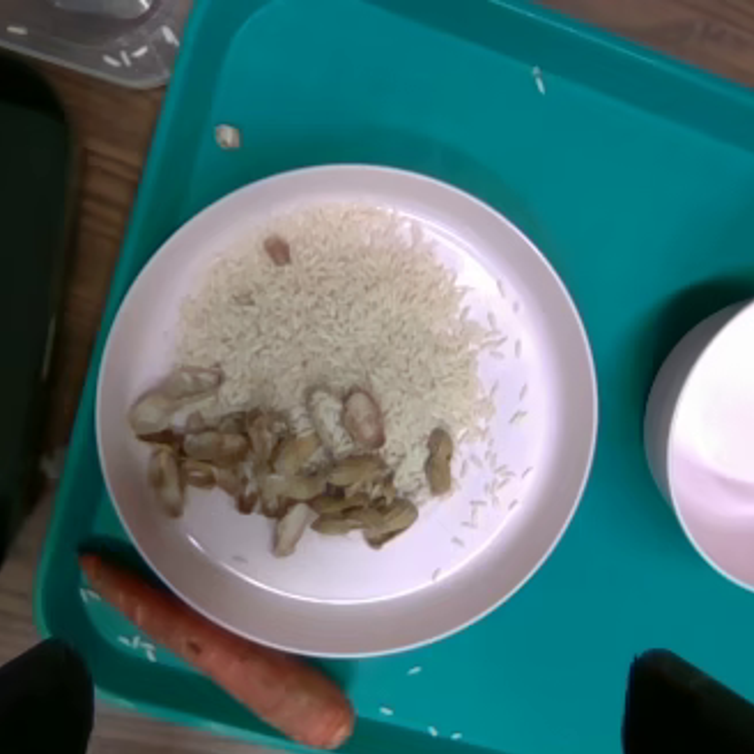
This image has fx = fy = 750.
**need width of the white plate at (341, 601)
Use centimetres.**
18.7 cm.

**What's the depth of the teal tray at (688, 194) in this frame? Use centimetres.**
29.2 cm.

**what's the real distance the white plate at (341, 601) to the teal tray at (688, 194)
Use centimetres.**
21.4 cm.

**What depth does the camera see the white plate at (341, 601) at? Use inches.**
12.2 in.

